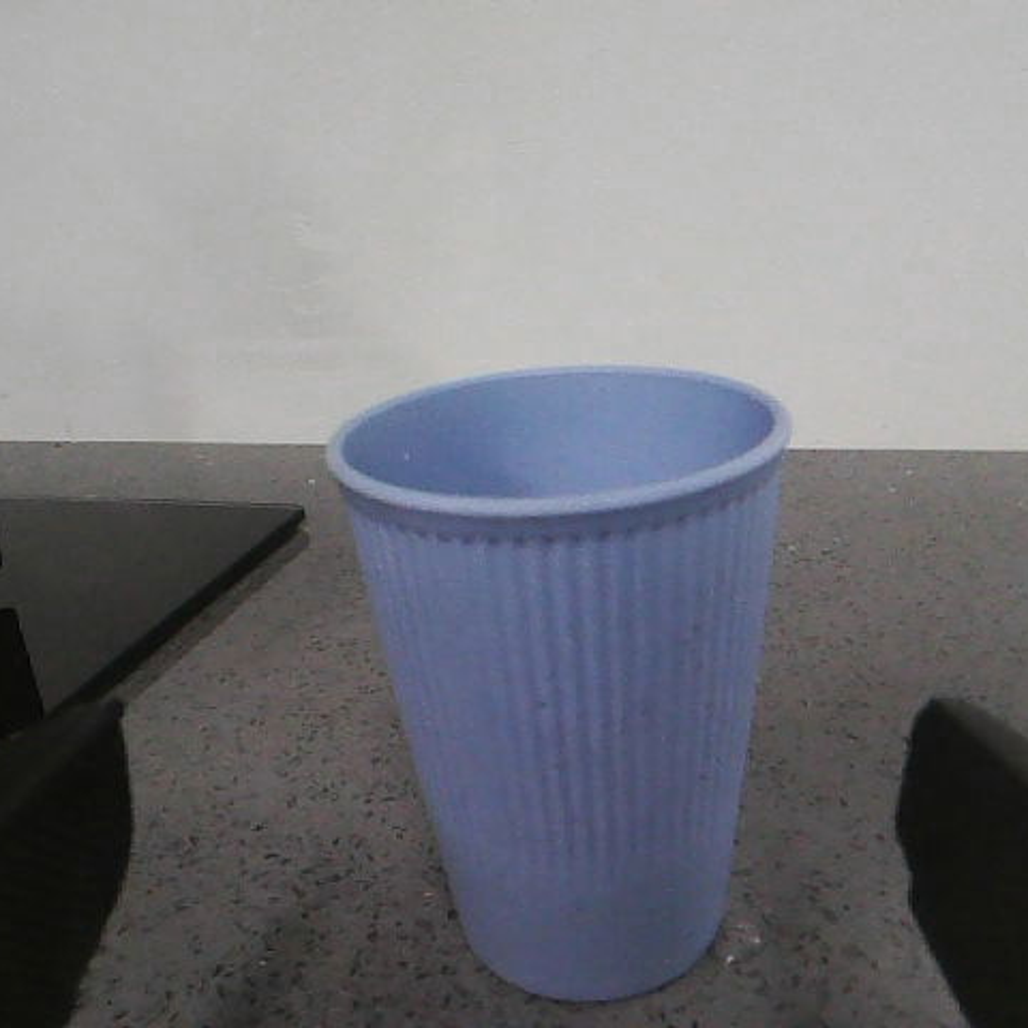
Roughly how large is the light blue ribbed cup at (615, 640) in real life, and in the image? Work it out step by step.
Physical size ≈ 12.3 cm
Edges: (539, 371), (703, 950)
Apparent size = √((703 − 539)² + (950 − 371)²) = 602 px
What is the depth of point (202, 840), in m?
0.259
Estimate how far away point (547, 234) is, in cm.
48.7
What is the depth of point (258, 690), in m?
0.327
